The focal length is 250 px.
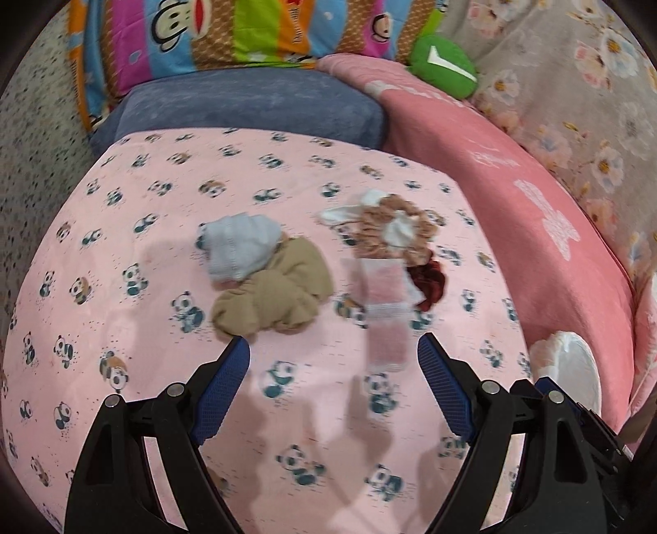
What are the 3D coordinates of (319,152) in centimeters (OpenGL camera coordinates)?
(-2.3, 17.6, -35.2)

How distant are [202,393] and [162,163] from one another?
1.122ft

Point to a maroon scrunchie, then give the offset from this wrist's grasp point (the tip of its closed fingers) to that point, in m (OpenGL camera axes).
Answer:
(429, 281), offset (0.094, 0.023, -0.105)

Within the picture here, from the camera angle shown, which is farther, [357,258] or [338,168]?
[338,168]

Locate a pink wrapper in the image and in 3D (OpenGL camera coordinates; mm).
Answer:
[384,304], at (43, -30, -213)

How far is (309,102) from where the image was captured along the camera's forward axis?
1.707 ft

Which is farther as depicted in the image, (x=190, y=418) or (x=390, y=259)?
(x=390, y=259)

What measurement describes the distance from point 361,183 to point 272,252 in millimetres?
185

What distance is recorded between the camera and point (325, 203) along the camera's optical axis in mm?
290

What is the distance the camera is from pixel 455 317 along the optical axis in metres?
0.248

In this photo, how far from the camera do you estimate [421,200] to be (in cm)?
35.1

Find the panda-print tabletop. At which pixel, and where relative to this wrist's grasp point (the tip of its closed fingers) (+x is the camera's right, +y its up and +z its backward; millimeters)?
(123, 229), offset (-234, 79, -75)

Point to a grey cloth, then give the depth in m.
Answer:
[240,247], 0.190 m

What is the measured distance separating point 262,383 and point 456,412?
144mm

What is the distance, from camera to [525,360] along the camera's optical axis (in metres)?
0.238

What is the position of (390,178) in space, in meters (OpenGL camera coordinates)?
(0.085, 0.139, -0.362)

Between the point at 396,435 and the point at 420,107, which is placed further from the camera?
the point at 420,107

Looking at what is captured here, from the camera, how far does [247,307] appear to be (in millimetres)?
161

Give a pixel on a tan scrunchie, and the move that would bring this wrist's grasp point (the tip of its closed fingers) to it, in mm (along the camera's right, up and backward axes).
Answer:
(275, 296), offset (-42, 15, -47)

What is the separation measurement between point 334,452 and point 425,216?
219mm

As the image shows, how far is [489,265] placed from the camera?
31.5cm

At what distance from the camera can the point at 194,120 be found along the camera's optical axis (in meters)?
0.373
